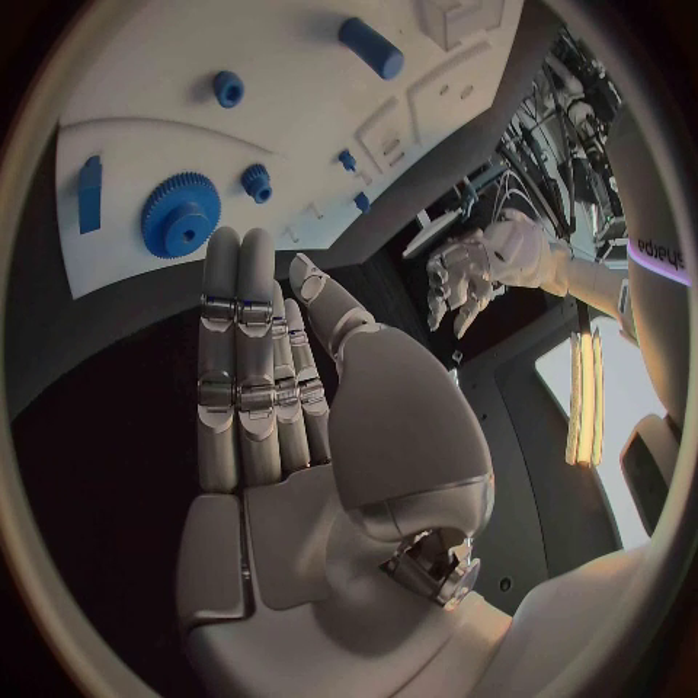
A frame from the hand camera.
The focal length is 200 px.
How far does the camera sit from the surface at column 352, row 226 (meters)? 0.370 meters, roughly.
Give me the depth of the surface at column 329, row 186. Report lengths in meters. 0.206 meters from the camera.
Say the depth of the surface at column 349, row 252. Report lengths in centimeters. The camera is 52.3 centimeters from the surface at column 349, row 252.
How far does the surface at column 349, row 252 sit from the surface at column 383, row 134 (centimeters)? roughly 36.9 centimeters
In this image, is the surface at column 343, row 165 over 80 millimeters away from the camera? yes
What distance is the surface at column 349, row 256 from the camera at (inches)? Depth: 22.2 inches.
